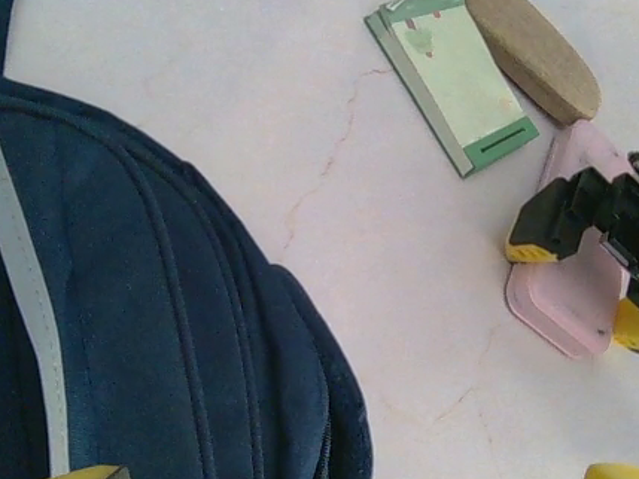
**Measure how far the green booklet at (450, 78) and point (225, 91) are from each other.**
182 mm

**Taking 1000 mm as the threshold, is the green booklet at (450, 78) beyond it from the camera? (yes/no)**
no

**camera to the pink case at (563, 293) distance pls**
418 mm

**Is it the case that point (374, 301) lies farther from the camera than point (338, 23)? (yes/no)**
no

